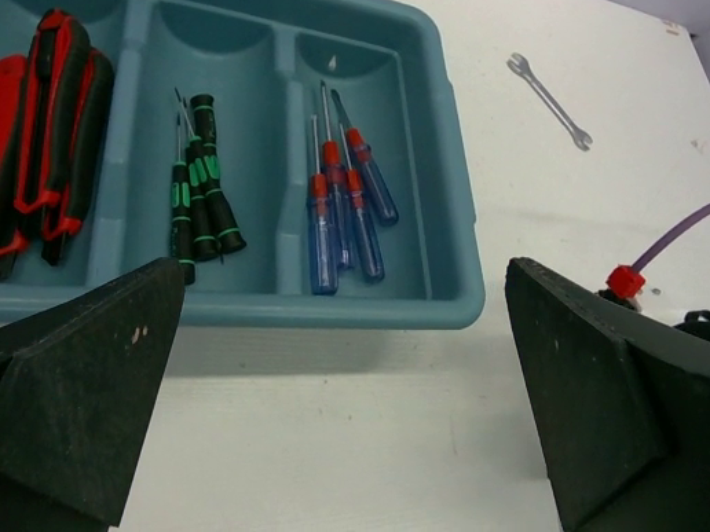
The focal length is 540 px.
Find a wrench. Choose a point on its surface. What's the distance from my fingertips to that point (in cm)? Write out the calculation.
Where the fingertips would meet: at (343, 268), depth ≈ 14.9 cm
Wrench: at (518, 63), depth ≈ 67.1 cm
Ahead = object depth - fingertip depth = 67.1 - 14.9 = 52.2 cm
Right of the fingertips ≈ 19.8 cm
Down from the fingertips ≈ -19.9 cm
Straight-line distance = √(ahead² + right² + down²) = √(52.2² + 19.8² + (-19.9)²) = 59.3 cm
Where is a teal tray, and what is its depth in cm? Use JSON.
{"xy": [193, 19], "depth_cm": 45.2}
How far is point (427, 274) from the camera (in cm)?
42.2
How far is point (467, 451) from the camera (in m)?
0.432
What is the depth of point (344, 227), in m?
0.451
